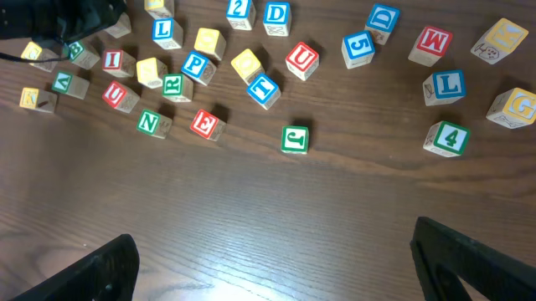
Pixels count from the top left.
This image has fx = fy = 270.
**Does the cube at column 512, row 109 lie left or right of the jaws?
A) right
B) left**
A

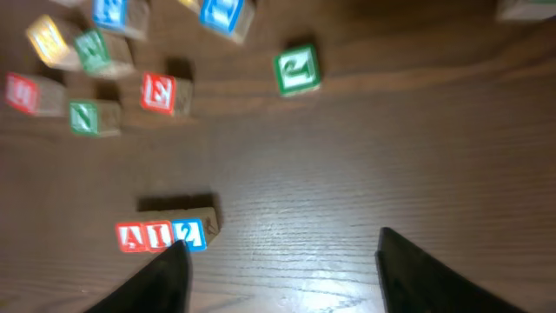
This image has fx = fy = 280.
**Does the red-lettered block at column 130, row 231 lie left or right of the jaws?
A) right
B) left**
B

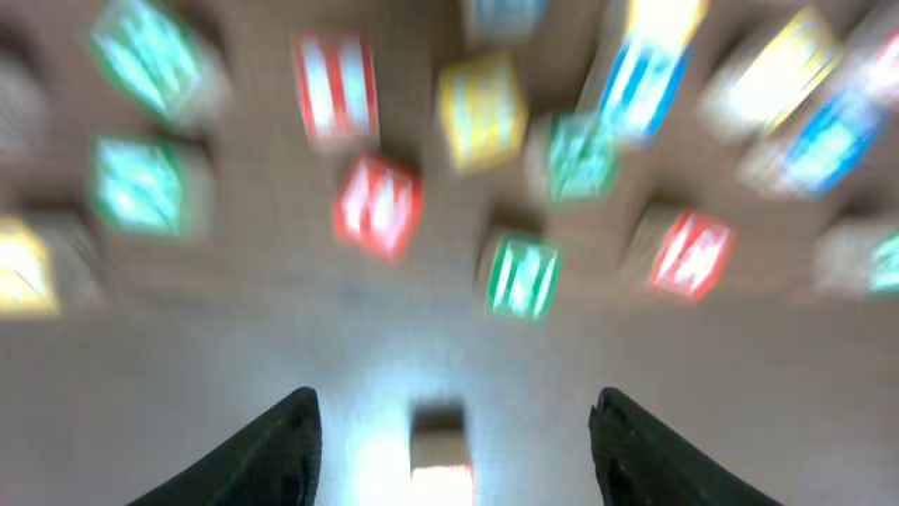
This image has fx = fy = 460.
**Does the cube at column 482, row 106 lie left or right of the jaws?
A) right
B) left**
A

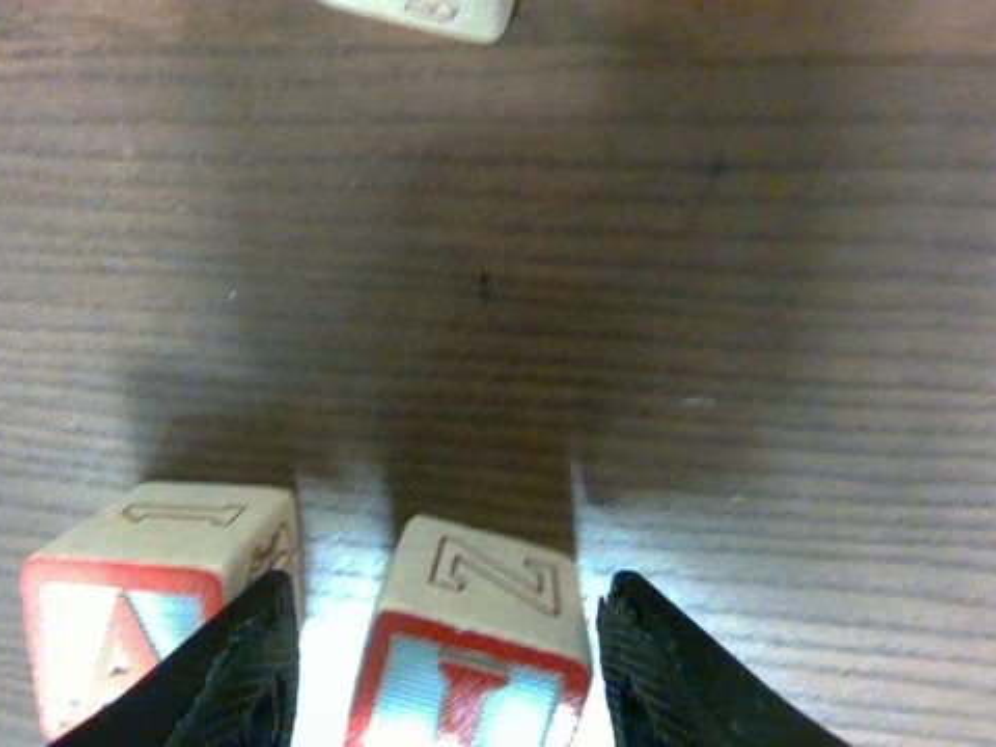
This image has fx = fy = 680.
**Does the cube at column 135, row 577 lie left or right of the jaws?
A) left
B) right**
A

